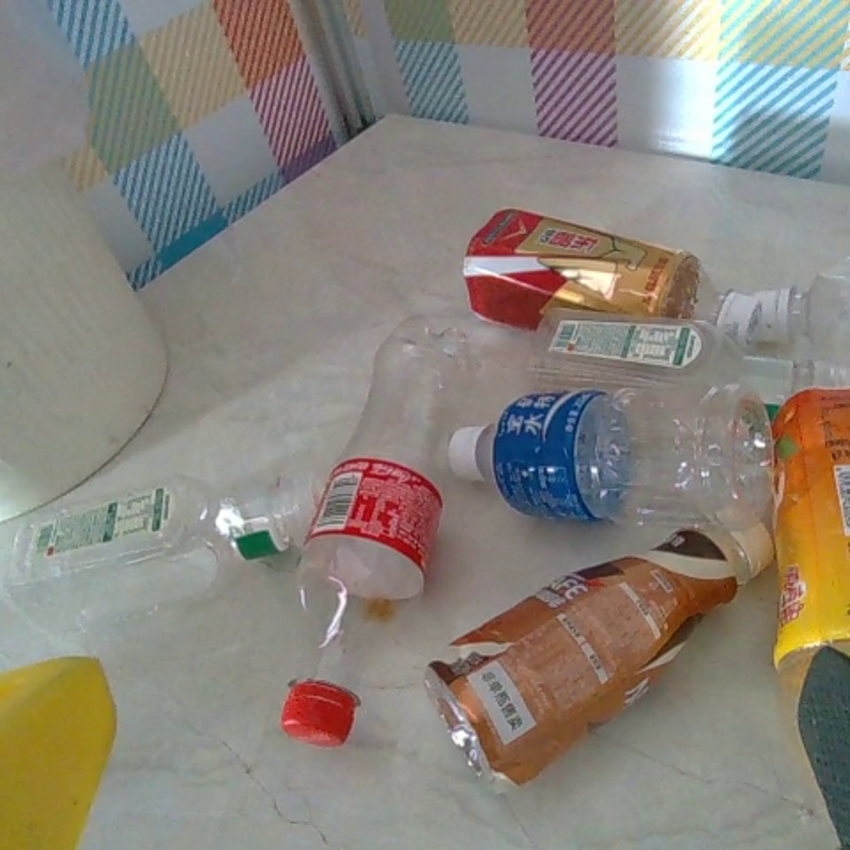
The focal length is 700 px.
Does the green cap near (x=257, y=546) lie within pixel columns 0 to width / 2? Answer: yes
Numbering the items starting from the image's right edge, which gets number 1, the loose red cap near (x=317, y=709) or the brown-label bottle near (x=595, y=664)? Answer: the brown-label bottle
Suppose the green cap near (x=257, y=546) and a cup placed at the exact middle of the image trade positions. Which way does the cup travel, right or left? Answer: left
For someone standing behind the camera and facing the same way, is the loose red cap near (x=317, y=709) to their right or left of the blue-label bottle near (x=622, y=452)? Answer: left
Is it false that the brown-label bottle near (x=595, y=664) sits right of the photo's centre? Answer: no
